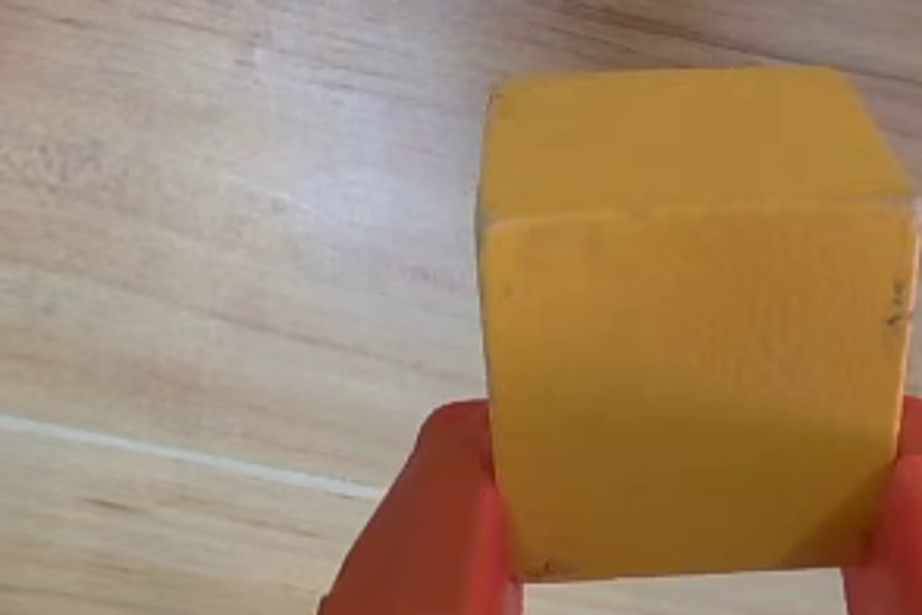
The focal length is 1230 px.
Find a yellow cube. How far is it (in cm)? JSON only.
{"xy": [697, 236], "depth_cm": 11.1}
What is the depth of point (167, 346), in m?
0.221
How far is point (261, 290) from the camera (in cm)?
21.8
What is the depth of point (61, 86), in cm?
20.1
